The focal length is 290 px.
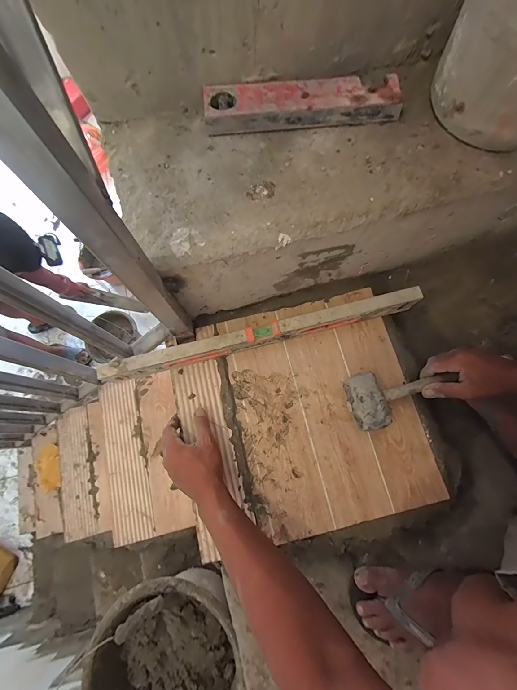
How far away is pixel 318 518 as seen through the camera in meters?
0.48

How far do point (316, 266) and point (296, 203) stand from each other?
12.7 centimetres

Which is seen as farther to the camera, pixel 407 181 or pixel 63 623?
pixel 63 623

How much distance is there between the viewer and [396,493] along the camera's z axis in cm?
48.7

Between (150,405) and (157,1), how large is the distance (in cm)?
72.6

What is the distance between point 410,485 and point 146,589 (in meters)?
0.52

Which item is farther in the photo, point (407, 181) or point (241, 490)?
point (241, 490)

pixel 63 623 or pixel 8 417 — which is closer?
pixel 8 417

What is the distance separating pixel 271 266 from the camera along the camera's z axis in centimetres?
46.2

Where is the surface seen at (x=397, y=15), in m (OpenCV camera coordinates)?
(0.191, -0.451, 0.395)

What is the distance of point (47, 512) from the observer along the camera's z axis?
3.619 ft

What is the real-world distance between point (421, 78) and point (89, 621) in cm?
178.5

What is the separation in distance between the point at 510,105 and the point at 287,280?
350 mm

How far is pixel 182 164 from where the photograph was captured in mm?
416

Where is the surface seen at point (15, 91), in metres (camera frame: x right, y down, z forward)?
(-0.137, -0.143, 0.163)

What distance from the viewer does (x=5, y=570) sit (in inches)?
54.08

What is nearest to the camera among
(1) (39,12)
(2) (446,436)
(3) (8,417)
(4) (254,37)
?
(1) (39,12)

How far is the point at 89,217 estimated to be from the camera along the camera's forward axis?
24.1cm

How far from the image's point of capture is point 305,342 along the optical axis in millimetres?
561

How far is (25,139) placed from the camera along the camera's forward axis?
0.570ft

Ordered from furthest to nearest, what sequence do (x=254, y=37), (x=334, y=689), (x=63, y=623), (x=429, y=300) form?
(x=63, y=623)
(x=429, y=300)
(x=254, y=37)
(x=334, y=689)

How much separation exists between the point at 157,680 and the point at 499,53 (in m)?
1.07

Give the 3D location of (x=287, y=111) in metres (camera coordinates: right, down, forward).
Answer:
(0.041, -0.324, 0.402)
